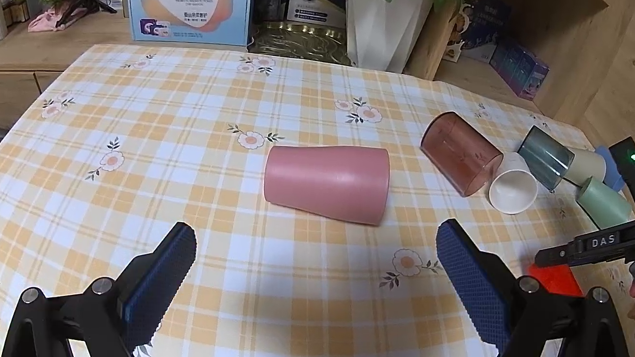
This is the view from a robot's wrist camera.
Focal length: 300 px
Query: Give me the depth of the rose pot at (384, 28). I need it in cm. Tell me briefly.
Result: The rose pot at (384, 28) sits 48.8 centimeters from the camera.
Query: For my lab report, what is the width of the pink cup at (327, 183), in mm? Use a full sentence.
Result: Side to side, the width of the pink cup at (327, 183) is about 63 millimeters.
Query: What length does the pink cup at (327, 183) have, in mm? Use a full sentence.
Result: The physical length of the pink cup at (327, 183) comes to roughly 106 millimeters.
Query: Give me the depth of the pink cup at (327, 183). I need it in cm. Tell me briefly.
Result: The pink cup at (327, 183) sits 24.5 centimeters from the camera.
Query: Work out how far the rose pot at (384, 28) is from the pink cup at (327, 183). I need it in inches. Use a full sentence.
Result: The distance of the rose pot at (384, 28) from the pink cup at (327, 183) is about 13.8 inches.
